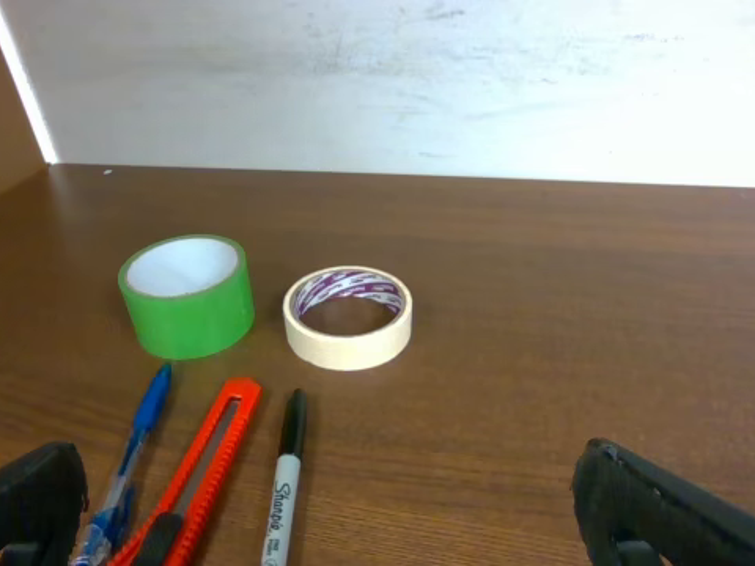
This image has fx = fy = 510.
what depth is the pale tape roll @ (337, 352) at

approximately 32.9 cm

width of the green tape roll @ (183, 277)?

approximately 8.4 cm

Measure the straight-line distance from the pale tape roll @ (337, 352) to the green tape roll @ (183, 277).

approximately 14.3 cm

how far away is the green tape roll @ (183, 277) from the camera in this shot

approximately 39.3 cm

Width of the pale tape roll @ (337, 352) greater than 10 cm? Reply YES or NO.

NO

